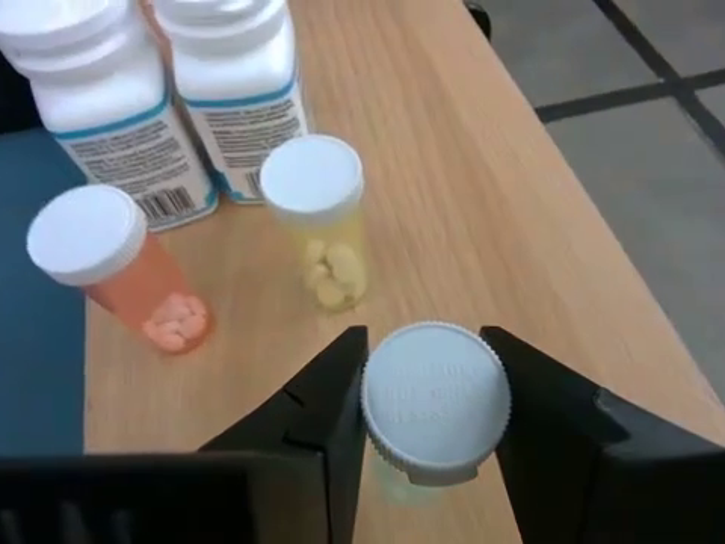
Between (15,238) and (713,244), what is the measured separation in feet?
4.801

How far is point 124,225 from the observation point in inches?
4.87

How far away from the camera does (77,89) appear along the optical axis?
145 millimetres

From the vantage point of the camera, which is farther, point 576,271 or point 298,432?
point 576,271

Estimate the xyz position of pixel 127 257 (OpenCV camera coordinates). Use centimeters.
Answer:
(-5.8, -0.4, 12.4)

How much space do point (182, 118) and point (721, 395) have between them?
127.4cm

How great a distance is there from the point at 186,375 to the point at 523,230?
0.131m

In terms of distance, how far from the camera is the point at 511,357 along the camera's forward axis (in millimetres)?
87

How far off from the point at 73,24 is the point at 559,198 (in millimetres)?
168

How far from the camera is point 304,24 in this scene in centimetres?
25.9

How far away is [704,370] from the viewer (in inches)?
42.35

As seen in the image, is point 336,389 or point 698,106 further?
point 698,106

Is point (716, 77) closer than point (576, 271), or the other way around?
point (576, 271)

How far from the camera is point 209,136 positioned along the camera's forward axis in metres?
0.167

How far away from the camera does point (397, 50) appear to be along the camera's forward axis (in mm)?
242

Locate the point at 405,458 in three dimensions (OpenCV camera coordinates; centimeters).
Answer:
(0.7, 3.0, 8.0)

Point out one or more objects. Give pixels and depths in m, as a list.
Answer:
- orange bottle (121, 272): 0.126 m
- shelf (484, 197): 0.193 m
- white-capped bottle (432, 401): 0.084 m
- yellowish bottle (317, 212): 0.123 m

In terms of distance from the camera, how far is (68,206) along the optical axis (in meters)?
0.127
